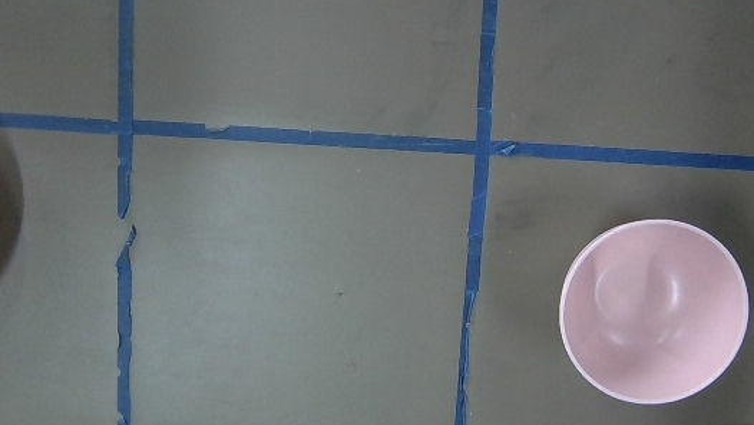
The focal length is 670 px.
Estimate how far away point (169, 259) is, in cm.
46.4
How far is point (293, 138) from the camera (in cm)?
45.5
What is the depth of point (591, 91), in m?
0.453
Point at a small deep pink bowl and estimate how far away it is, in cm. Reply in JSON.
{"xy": [654, 296], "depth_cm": 46.9}
